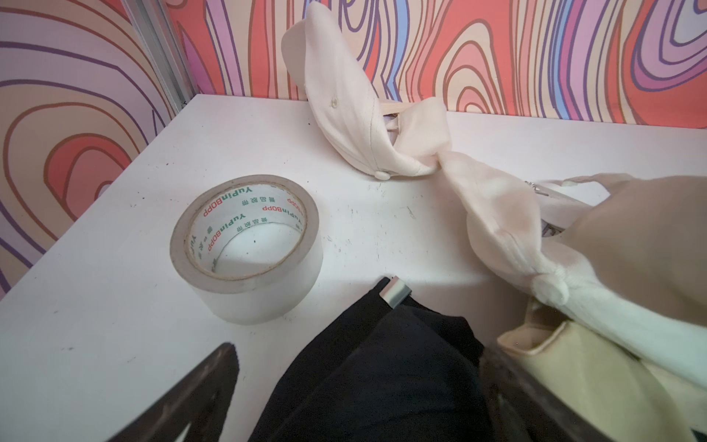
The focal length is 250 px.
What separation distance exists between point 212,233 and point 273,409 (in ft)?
0.399

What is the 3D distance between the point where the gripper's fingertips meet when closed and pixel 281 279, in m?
0.071

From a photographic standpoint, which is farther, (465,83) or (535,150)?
(465,83)

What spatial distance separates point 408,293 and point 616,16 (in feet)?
1.563

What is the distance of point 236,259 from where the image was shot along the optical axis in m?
0.202

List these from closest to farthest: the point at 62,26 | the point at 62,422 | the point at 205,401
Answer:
the point at 205,401, the point at 62,422, the point at 62,26

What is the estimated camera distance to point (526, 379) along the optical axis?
0.070 meters

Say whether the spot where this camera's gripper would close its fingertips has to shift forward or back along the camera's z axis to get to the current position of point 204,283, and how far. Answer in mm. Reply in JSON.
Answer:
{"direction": "forward", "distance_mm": 47}

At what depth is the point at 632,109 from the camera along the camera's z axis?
42.4cm

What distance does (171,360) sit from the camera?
0.515 feet

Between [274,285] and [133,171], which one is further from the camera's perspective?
[133,171]

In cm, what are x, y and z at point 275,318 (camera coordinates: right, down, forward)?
(-5.6, 6.7, 17.5)

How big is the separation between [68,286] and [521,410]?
284mm

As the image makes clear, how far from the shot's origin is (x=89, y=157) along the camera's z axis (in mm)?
272

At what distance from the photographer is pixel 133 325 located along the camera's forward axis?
0.553 feet

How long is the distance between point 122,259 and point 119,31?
0.281m

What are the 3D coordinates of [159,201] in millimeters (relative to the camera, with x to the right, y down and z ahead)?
(-190, -14, 239)

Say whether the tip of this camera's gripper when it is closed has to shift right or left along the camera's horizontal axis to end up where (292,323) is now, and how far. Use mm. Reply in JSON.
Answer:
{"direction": "left", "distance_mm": 44}

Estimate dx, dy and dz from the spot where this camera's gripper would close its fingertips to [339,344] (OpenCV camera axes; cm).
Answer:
(-1.0, 2.5, 6.2)

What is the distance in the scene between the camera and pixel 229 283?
14.3 centimetres

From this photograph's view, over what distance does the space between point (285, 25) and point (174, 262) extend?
1.141 feet

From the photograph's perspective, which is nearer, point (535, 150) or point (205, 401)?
point (205, 401)

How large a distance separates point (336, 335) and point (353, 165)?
0.165 metres

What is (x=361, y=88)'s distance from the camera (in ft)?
0.652

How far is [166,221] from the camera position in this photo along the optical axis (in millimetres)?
224

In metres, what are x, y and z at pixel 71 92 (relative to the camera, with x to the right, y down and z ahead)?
(-0.292, -0.120, 0.254)

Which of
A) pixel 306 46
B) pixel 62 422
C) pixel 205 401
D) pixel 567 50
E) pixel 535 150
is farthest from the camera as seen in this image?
pixel 567 50
